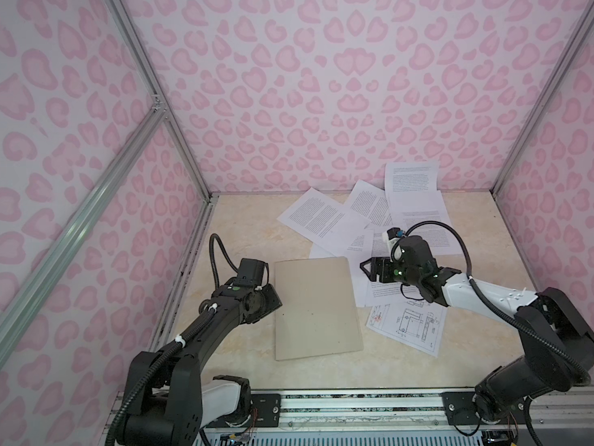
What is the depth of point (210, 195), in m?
1.255
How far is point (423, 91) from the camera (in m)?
0.952
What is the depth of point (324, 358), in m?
0.832
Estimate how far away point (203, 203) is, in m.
1.264
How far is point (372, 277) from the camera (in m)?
0.809
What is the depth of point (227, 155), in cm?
113.4
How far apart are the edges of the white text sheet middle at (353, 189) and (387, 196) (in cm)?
14.0
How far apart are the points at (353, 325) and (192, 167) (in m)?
0.819
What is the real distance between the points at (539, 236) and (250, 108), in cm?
105.6
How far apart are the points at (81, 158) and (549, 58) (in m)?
1.245
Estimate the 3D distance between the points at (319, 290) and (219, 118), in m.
0.657
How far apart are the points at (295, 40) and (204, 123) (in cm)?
41.9
